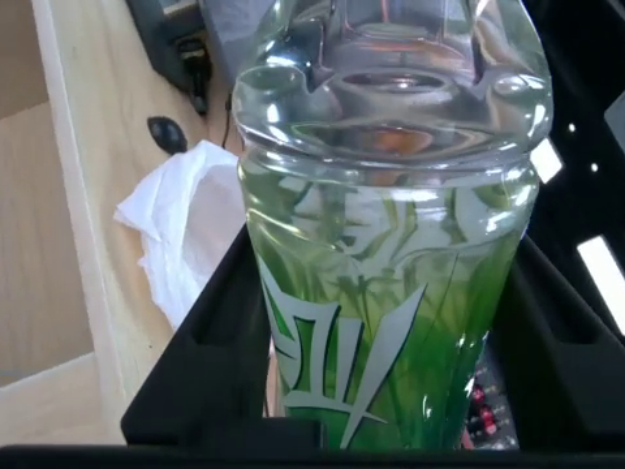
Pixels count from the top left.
point x=68, y=396 depth (from camera): 34.0cm.
point x=142, y=137 distance to camera: 62.9cm.
spatial distance point x=24, y=223 to point x=113, y=325: 90.8cm.
